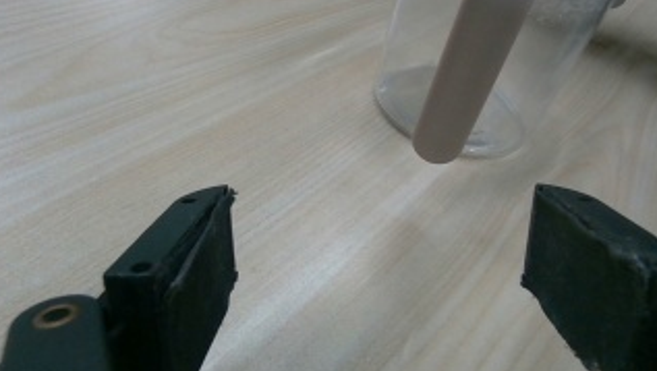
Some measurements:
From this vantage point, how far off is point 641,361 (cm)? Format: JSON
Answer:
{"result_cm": 6.6}
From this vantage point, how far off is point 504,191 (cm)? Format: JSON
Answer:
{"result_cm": 18.1}
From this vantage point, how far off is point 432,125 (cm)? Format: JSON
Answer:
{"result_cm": 14.1}
